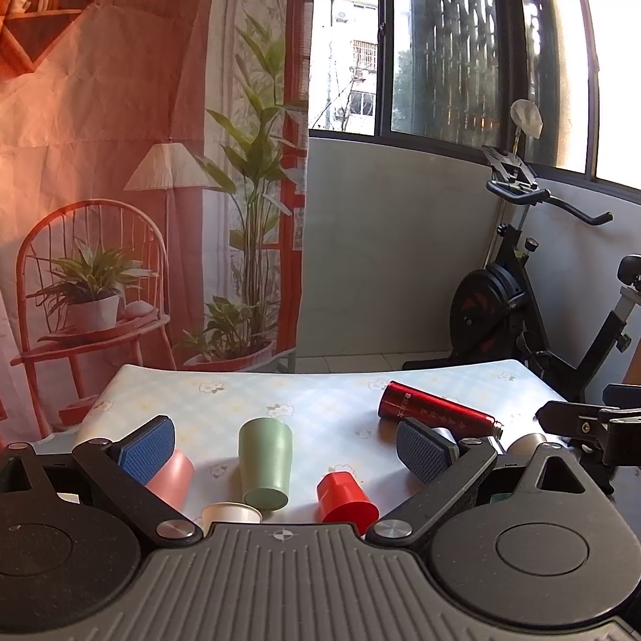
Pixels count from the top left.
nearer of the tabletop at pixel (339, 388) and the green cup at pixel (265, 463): green cup
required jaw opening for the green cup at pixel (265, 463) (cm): 6.1
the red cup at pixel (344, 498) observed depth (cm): 35.1
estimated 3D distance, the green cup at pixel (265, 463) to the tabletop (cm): 27.2
